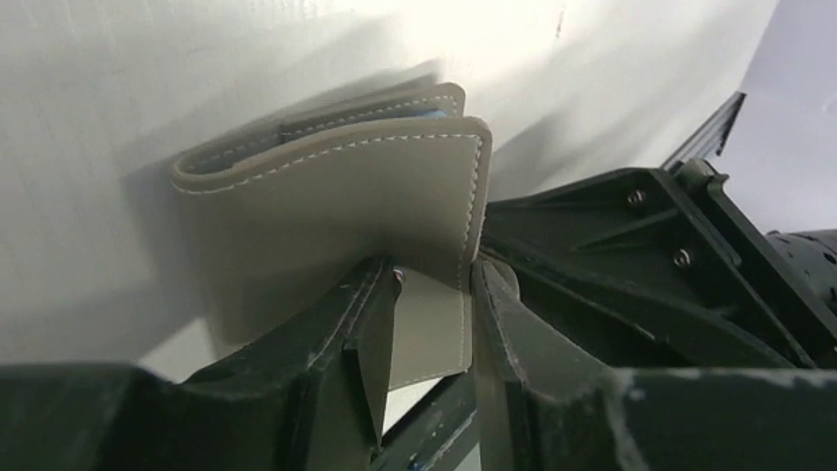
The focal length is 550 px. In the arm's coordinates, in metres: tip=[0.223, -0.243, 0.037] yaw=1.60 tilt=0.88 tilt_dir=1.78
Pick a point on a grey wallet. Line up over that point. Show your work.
Grey wallet: pixel (292, 197)
Where the gripper would land: (433, 265)
Error right in the picture ~ -0.025 m
Error up in the picture ~ 0.032 m
Picture right, in the arm's axes = (cos(yaw), sin(yaw)) = (cos(1.60), sin(1.60)) = (-0.029, 1.000)
Picture up, in the arm's axes = (-sin(yaw), cos(yaw)) = (-1.000, -0.029)
Move = error right * picture right + error up * picture up = -0.025 * (-0.029, 1.000) + 0.032 * (-1.000, -0.029) = (-0.031, -0.026) m
Goal = tip + move = (0.223, -0.243) + (-0.031, -0.026) = (0.192, -0.269) m
Distance to move = sqrt((-0.031)**2 + (-0.026)**2) = 0.040 m
Lined up already (within 0.02 m)? 0.040 >= 0.02, so no
